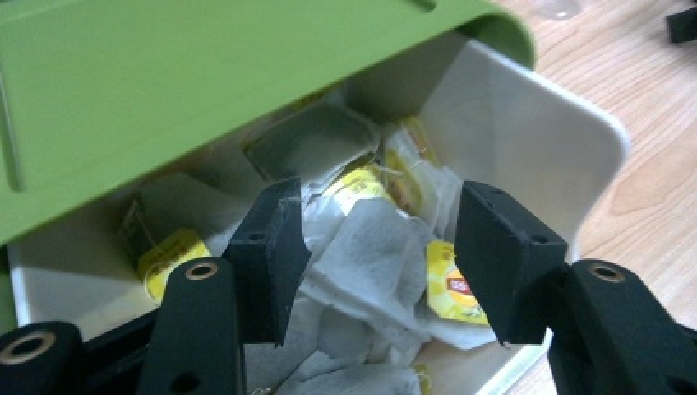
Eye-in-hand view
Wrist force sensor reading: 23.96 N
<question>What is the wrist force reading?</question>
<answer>23.96 N</answer>
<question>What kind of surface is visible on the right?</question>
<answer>A light wood-look surface</answer>
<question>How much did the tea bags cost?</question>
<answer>Can't tell from the photo</answer>
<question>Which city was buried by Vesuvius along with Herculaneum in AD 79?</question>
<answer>Pompeii</answer>
<question>Need the closer of the white drawer at <526, 140> and the surface at <148, 132> to the camera.</question>
<answer>surface at <148, 132></answer>
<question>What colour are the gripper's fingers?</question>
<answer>Black</answer>
